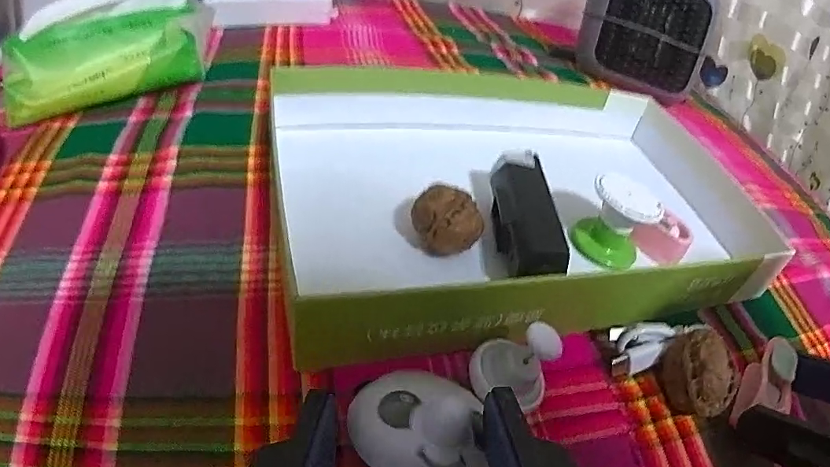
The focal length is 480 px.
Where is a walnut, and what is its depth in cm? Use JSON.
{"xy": [446, 217], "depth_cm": 17.5}
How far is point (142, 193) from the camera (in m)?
0.192
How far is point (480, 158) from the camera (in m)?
0.247
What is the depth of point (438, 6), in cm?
47.4
